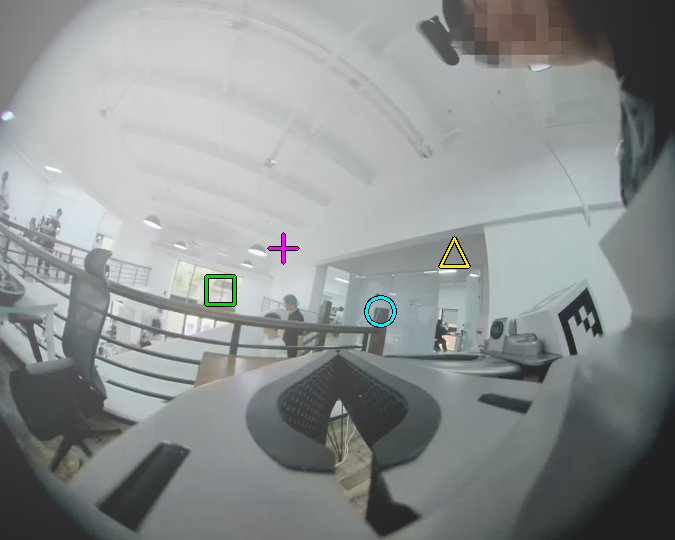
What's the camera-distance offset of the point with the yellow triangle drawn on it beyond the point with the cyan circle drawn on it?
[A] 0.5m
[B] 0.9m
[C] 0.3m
B

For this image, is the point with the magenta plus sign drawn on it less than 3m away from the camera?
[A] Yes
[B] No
B

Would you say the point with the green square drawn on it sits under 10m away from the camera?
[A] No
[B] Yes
B

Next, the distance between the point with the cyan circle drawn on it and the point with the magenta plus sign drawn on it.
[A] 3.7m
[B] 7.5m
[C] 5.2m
C

